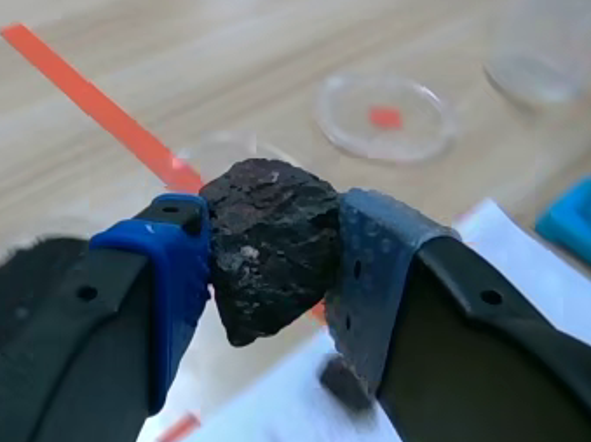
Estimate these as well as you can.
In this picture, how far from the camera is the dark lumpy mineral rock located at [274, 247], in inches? The camera is 5.1in from the dark lumpy mineral rock located at [274, 247].
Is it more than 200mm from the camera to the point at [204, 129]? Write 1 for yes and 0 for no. 1
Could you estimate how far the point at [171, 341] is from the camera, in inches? I'd say 4.6in.
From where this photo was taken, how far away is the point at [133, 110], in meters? About 0.432m.
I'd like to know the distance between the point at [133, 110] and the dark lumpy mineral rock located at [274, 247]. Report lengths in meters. approx 0.326m
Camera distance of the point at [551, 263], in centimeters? Depth: 39.3cm.
